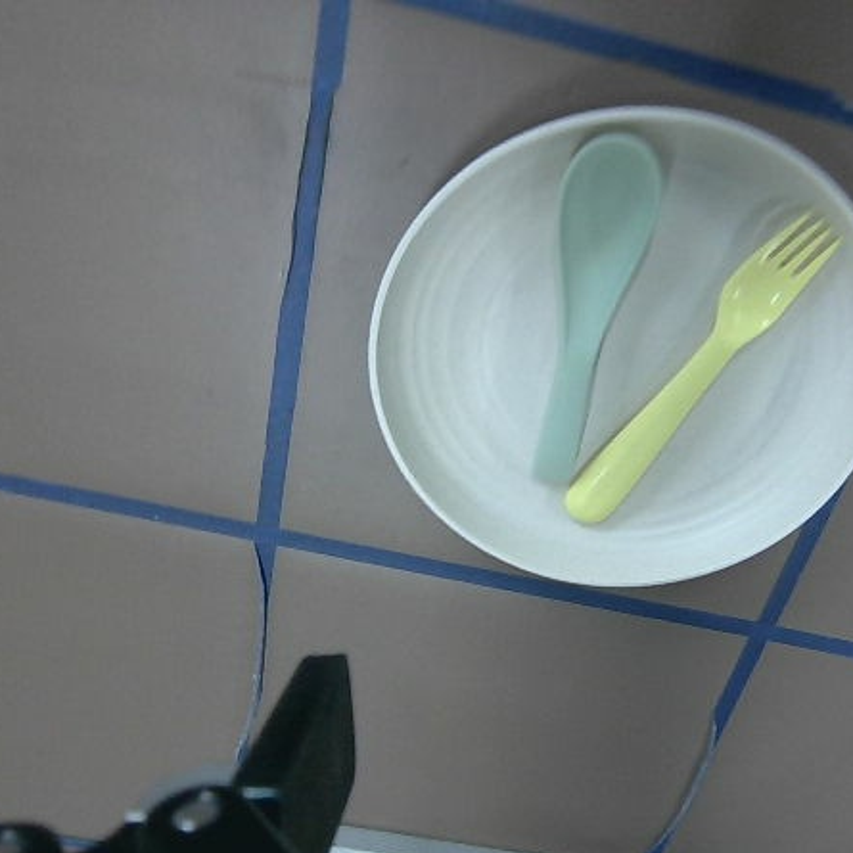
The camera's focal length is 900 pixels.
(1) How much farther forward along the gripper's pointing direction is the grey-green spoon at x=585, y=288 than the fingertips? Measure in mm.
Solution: Looks like 206 mm.
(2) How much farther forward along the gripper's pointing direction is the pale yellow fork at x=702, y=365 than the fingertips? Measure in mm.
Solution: Looks like 209 mm.
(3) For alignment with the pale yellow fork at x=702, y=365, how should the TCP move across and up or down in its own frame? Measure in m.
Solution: The sideways and vertical offset from the gripper's axis to the pale yellow fork at x=702, y=365 is 0.043 m right and 0.033 m up.
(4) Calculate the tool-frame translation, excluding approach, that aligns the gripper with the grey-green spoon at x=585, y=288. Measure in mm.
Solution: The gripper should go 4 mm left and 63 mm up.
